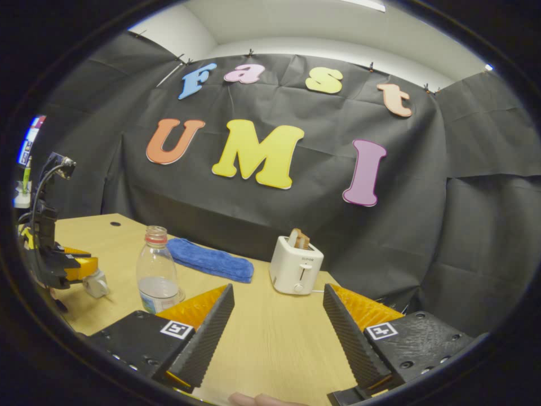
Input: depth from camera for point x=274, y=273
In mm, please. Roughly is fine. Number only.
Output: 534
Input: Quick one: point x=346, y=279 or point x=137, y=142, which is farther out from the camera?
Output: point x=137, y=142
Input: How much more distant than point x=369, y=148 is point x=320, y=140, in mm? Roughly is fine. Number only.
Output: 95
Input: What is the direct line distance between point x=347, y=87 and point x=346, y=279, in mm? Roughly is fine. Number only.
Output: 1069
Input: Is point x=347, y=87 nearer the camera than point x=384, y=238, or is it the reverse?
Output: point x=384, y=238
